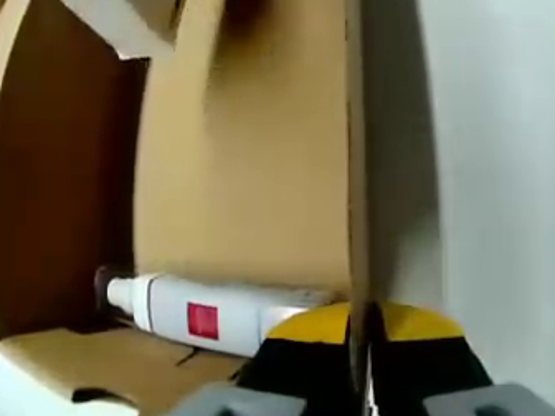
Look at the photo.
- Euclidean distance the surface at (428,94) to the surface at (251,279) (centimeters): 11.9
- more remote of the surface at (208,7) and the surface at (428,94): surface at (208,7)
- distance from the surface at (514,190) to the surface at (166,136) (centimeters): 17.8
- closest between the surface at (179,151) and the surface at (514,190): surface at (514,190)
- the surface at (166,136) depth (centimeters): 18.3
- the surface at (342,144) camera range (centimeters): 15.1
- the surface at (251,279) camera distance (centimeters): 16.0
